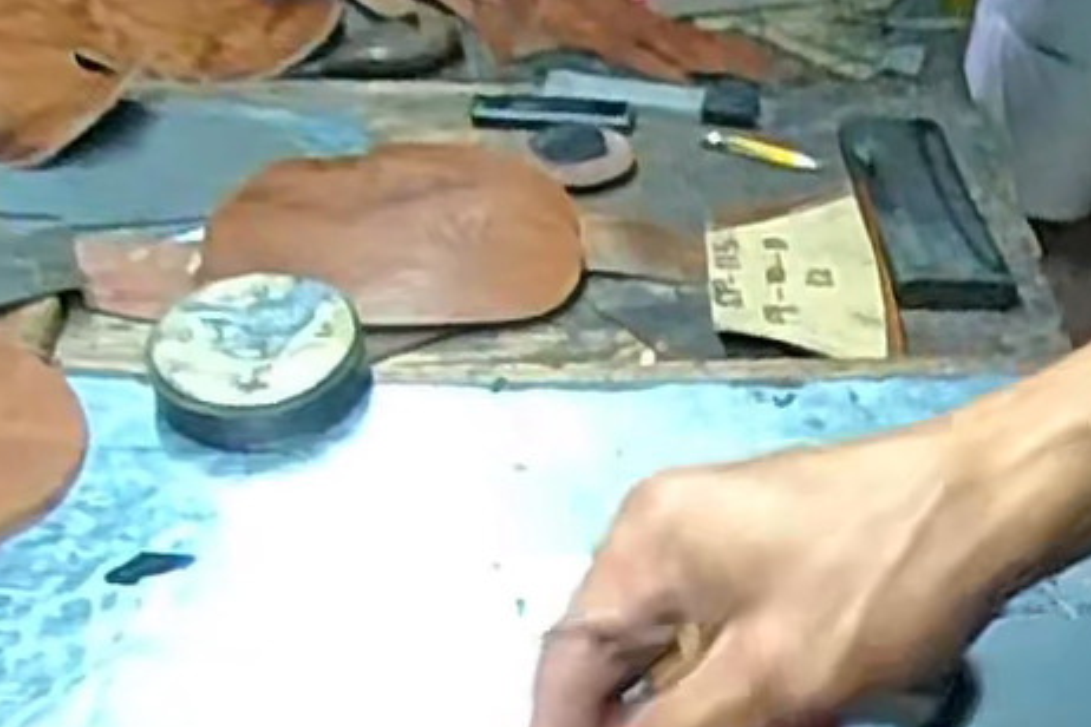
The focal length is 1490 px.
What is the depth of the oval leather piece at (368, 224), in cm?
65.9
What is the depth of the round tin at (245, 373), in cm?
56.3
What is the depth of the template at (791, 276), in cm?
65.2
